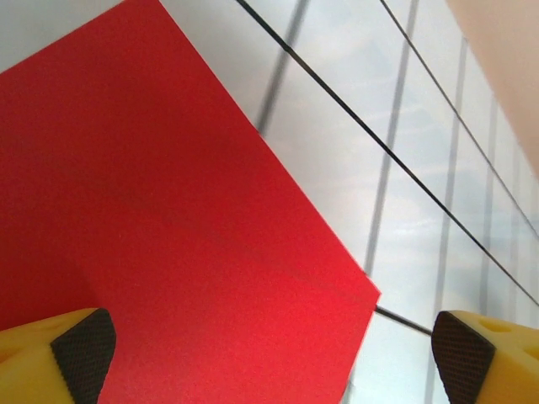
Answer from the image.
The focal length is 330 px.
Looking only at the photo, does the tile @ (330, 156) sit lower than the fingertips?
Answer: no
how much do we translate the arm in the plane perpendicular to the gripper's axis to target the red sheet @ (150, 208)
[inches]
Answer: 1.6 left; 0.8 up
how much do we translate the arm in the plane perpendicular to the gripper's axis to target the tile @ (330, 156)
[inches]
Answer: 1.2 right; 0.6 up
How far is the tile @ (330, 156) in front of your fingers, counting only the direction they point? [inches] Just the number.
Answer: 4.0
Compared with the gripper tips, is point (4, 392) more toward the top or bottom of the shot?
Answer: bottom
